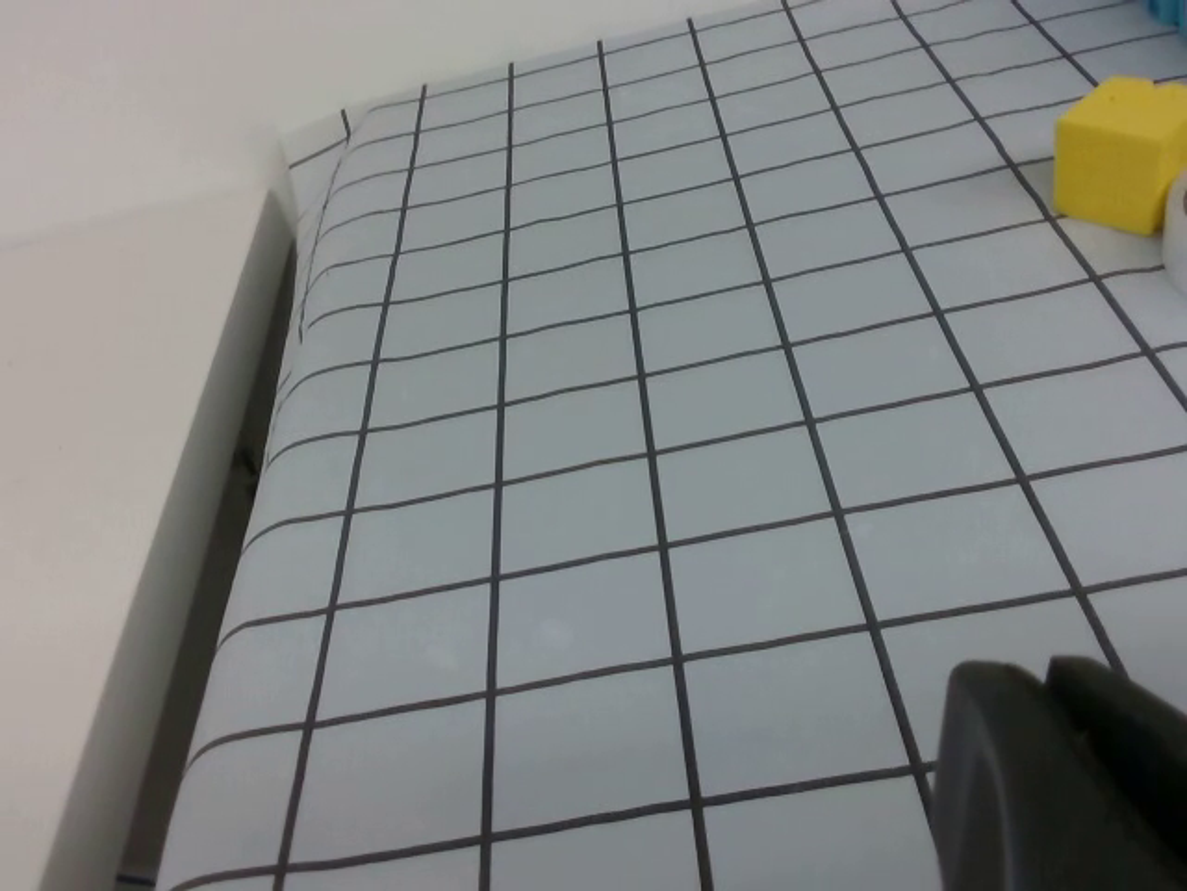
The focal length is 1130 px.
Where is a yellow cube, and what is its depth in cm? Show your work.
Position in the image: (1117, 153)
Endpoints: (1120, 77), (1120, 231)
Size in pixels = 231 - 77 = 154 px
Actual size ≈ 5.1 cm
Distance = focal length · actual size / size in pixels = 1130 · 5.1 / 154 = 37.4 cm
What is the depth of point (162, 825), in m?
0.36
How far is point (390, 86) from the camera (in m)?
0.60
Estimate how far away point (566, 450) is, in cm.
34.4
